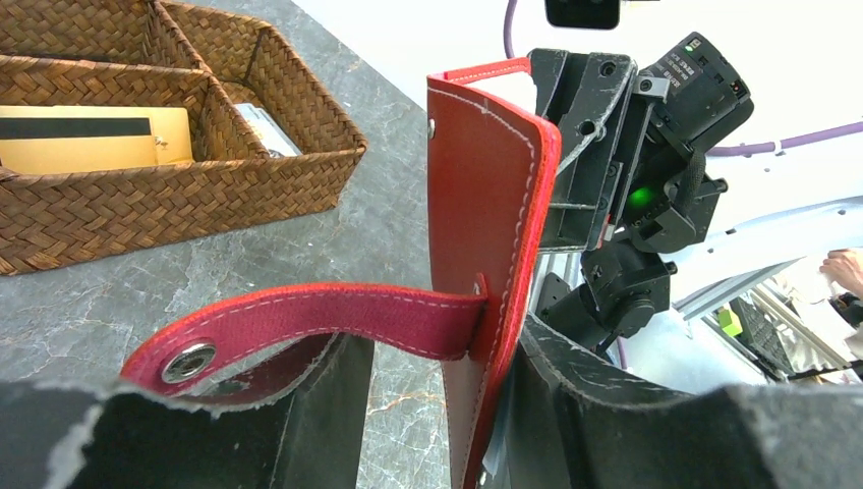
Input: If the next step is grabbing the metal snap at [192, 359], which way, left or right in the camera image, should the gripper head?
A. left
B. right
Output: A.
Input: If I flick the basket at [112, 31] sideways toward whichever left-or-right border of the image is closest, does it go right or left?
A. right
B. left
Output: B.
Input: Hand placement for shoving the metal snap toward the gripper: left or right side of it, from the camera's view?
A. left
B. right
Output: A.
